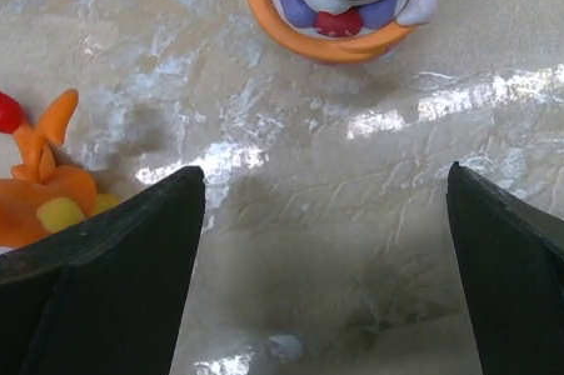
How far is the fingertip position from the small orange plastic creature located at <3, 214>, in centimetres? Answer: 8.4cm
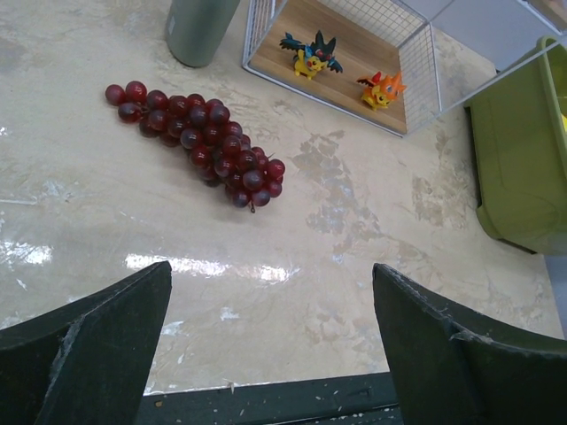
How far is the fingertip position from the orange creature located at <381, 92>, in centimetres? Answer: 43.1cm
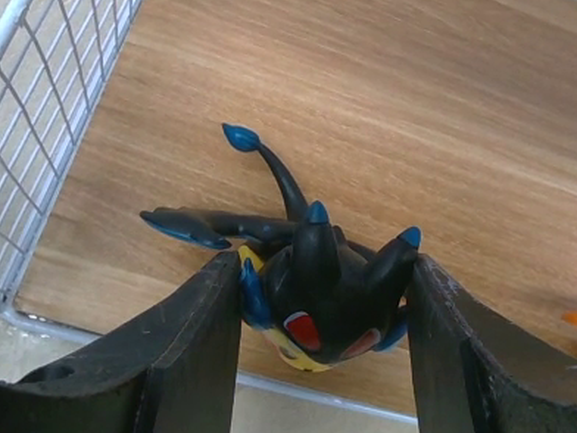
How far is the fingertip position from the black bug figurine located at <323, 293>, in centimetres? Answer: 2.3cm
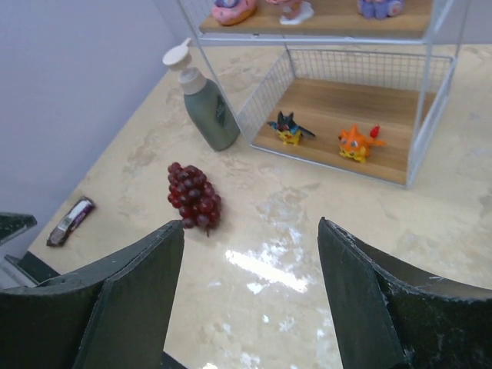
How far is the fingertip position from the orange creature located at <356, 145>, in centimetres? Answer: 34.3cm
